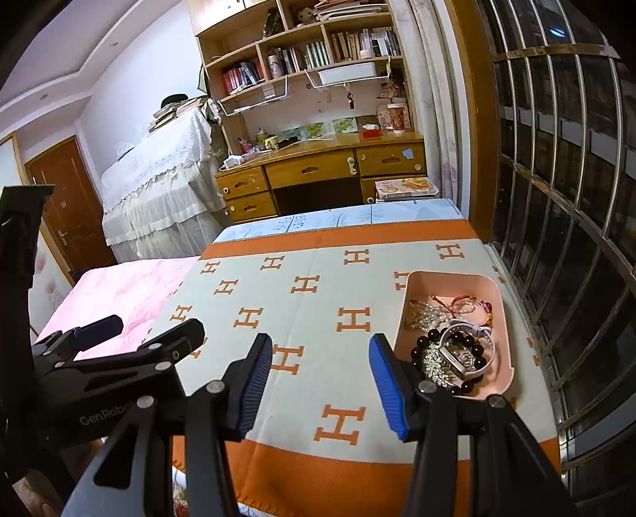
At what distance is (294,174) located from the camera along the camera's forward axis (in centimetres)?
126.8

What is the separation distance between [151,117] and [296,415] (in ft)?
7.443

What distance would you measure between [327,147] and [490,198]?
2.652 feet

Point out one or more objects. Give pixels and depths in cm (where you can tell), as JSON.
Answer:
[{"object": "pink tray", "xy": [498, 287]}, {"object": "orange-and-cream H-pattern blanket", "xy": [319, 303], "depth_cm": 38.1}, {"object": "red cord bracelet", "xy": [473, 306]}, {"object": "dark bead bracelet", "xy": [434, 335]}]

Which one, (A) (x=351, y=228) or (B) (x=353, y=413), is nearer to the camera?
(B) (x=353, y=413)

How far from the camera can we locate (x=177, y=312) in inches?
17.78

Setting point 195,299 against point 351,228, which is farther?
point 351,228

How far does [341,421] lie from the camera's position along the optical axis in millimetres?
222

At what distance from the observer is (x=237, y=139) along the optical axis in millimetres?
1529

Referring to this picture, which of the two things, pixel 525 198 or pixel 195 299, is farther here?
pixel 525 198

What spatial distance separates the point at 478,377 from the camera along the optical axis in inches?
7.86

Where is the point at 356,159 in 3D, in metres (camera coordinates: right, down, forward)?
(0.187, -0.491, 1.144)

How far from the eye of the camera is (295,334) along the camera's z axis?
34.1 cm

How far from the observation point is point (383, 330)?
30.9cm

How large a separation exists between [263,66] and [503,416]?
65.63 inches

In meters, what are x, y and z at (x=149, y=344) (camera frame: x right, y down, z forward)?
(-0.090, 0.044, 0.103)

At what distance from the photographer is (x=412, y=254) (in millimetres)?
422

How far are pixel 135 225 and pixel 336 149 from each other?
1647 mm
